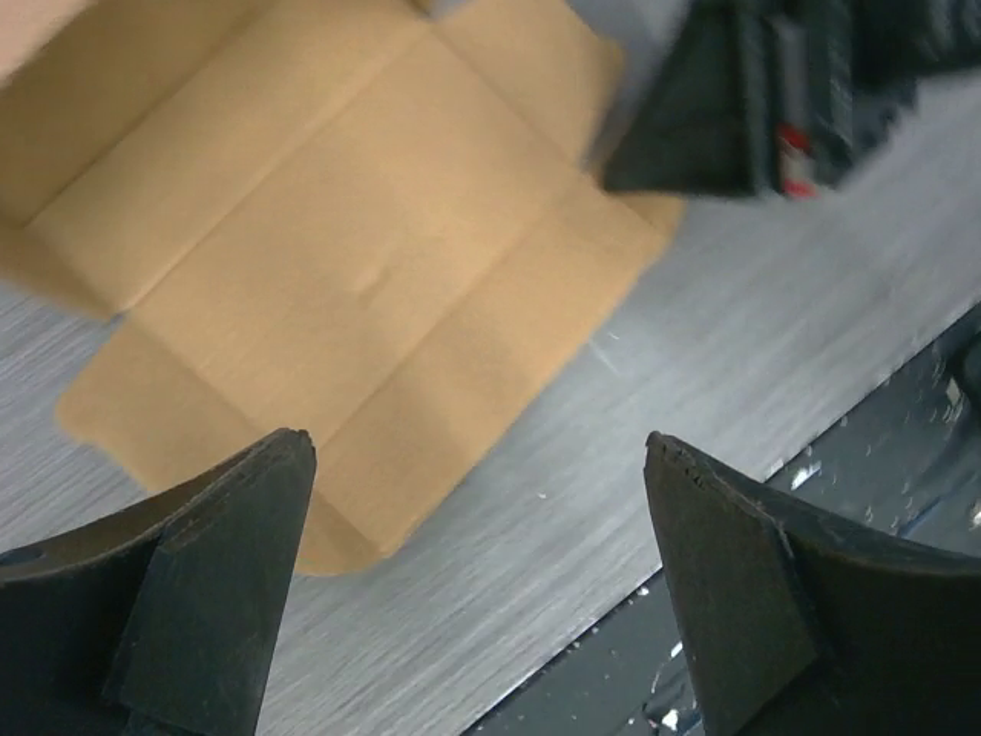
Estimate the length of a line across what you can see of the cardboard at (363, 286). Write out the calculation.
True span ≈ 23.8 cm
Opposite edges: (25, 286), (630, 286)
Span in the image = 630 - 25 = 605 px
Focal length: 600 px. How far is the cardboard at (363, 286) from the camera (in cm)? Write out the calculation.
Depth = focal length · true span / span in the image = 600 · 23.8 / 605 = 23.6 cm
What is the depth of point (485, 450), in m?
0.250
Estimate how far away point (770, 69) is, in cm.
17.2
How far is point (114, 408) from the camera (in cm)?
22.7
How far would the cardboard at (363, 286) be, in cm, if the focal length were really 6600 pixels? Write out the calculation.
Depth = focal length · true span / span in the image = 6600 · 23.8 / 605 = 259.6 cm
